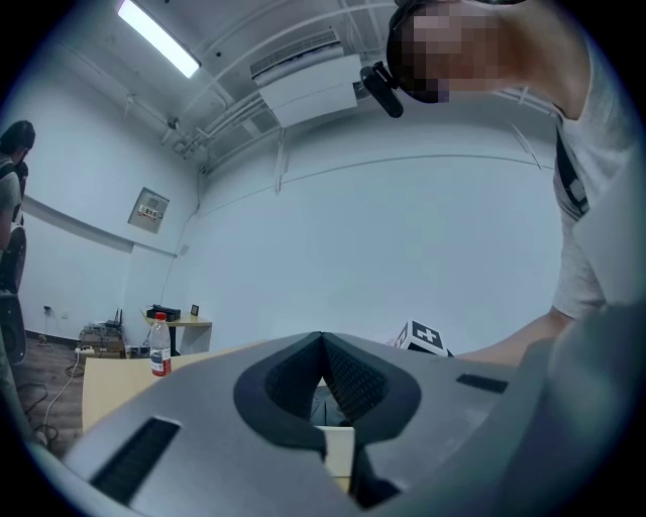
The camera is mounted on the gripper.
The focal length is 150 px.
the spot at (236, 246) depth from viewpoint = 144 cm
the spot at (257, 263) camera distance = 127 cm
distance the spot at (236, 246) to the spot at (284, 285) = 75 cm
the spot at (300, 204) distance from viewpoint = 126 cm
